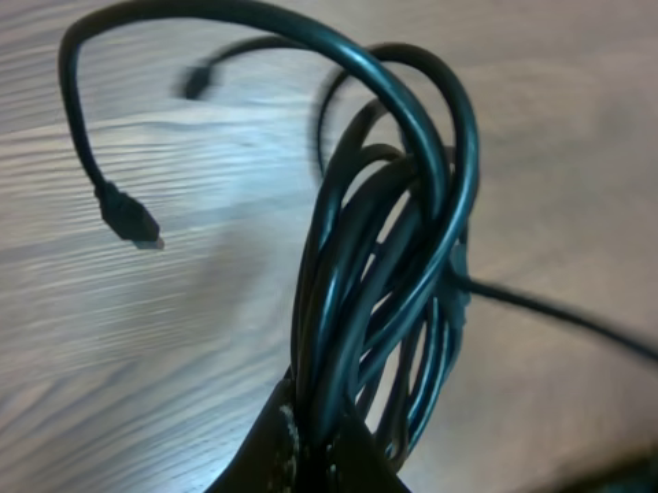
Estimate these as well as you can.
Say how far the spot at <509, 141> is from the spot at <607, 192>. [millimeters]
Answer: Around 112 mm, point to point.
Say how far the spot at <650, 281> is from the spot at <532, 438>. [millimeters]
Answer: Around 187 mm, point to point.
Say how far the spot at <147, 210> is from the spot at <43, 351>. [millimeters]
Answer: Around 114 mm, point to point.
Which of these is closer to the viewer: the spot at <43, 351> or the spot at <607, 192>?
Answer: Looks like the spot at <43, 351>.
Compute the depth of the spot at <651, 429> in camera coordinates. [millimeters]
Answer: 422 mm or so.
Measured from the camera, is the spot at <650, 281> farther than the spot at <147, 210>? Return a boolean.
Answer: True
